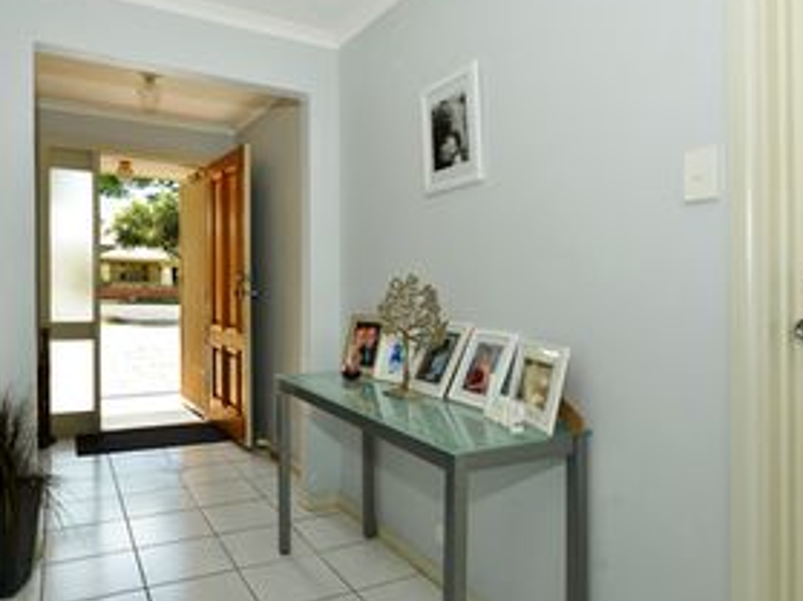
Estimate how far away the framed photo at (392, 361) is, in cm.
219.9
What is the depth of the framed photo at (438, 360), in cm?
195.0
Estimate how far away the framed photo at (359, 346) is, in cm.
232.6
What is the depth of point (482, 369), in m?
1.772
